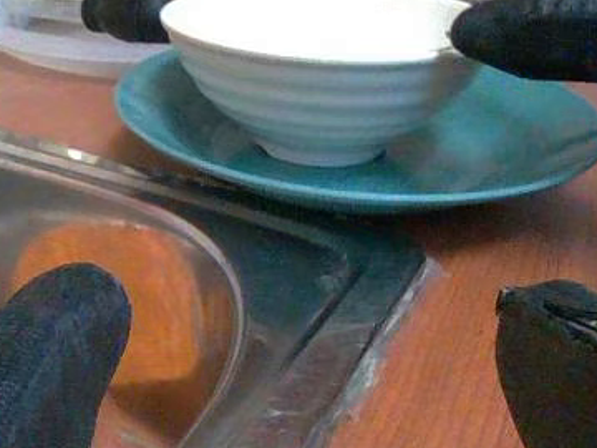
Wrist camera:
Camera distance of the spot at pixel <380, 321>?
About 235 mm.
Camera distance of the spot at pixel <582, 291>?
About 92 mm.
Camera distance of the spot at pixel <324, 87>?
About 271 mm.
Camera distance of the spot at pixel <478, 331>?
About 240 mm.
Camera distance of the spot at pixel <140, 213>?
About 302 mm.
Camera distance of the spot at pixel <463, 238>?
About 293 mm.
